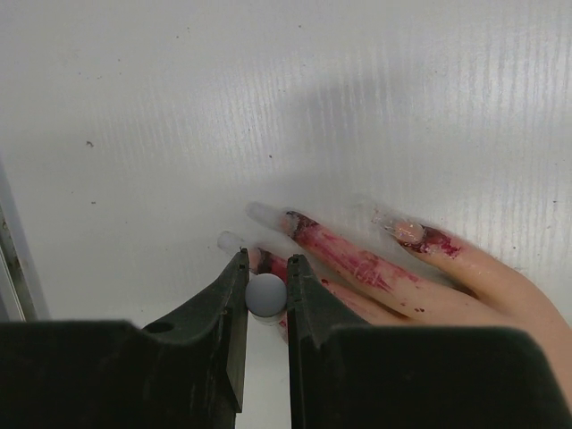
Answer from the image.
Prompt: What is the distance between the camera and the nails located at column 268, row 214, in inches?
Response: 6.6

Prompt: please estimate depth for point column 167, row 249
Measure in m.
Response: 0.177

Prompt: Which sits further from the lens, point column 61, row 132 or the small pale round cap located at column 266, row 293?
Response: point column 61, row 132

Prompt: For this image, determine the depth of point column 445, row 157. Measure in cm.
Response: 15.7

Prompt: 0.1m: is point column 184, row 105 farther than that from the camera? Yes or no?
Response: Yes.

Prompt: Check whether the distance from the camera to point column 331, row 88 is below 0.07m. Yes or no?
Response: No.

